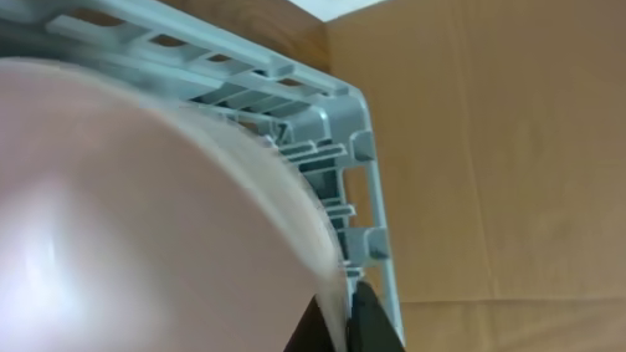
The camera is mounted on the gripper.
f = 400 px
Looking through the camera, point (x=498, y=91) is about 47.8 cm away.
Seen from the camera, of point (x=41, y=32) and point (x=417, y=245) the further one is point (x=417, y=245).
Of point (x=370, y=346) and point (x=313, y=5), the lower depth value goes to point (x=370, y=346).
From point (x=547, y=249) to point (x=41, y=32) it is 50.6 cm.
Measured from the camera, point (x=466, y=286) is 50.3 cm away.
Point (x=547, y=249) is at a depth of 45.9 cm.
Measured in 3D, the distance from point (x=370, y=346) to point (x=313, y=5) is 52.6 cm.
